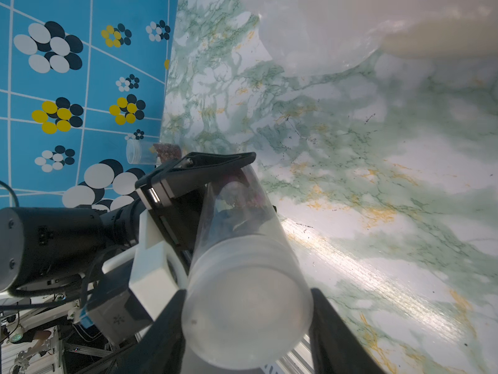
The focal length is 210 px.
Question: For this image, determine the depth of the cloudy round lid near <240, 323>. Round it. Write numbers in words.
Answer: eight centimetres

